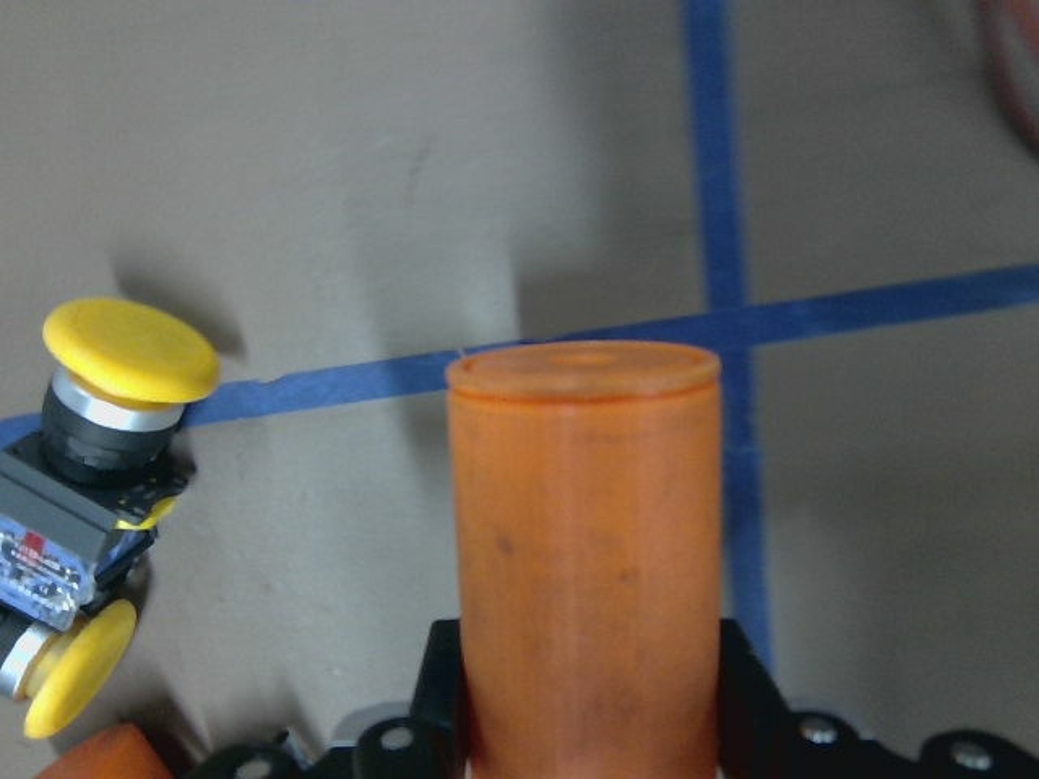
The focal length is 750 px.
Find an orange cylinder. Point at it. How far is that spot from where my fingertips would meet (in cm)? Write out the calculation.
Where the fingertips would meet: pixel (582, 662), depth ≈ 16.0 cm
Orange cylinder: pixel (586, 442), depth ≈ 11.9 cm
Forward = object depth - fingertip depth = 11.9 - 16.0 = -4.1 cm
Right of the fingertips ≈ -0.2 cm
Down from the fingertips ≈ -5.0 cm
Total distance = sqrt(forward^2 + right^2 + down^2) = sqrt((-4.1)^2 + (-0.2)^2 + (-5.0)^2) = 6.5 cm
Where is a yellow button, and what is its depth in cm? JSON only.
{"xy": [132, 349], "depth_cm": 17.0}
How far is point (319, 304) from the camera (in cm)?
19.4
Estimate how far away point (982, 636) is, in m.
0.203
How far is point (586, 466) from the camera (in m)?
0.120
